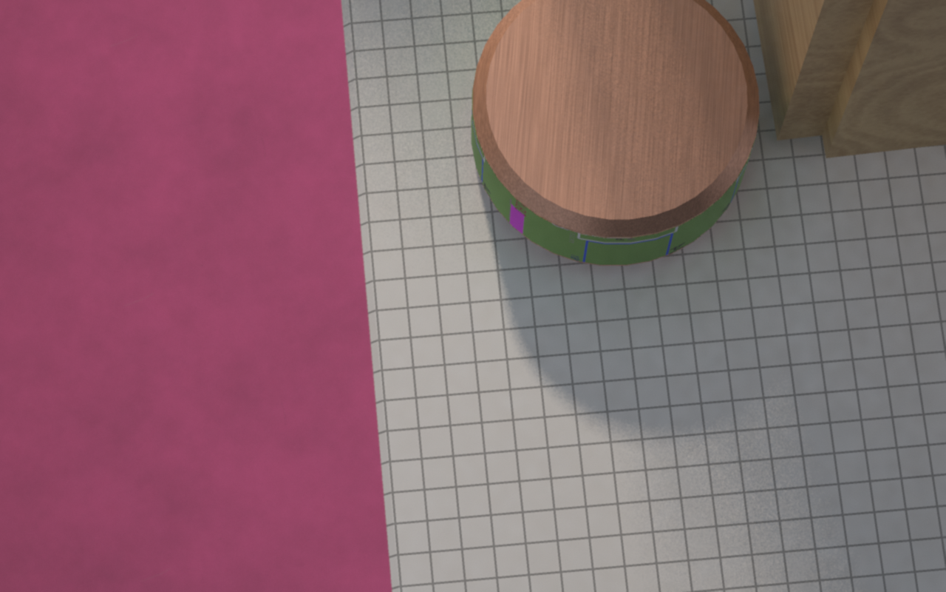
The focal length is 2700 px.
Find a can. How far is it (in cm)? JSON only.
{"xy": [613, 124], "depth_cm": 79.1}
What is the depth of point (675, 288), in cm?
81.3
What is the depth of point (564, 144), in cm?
78.9
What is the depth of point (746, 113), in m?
0.793
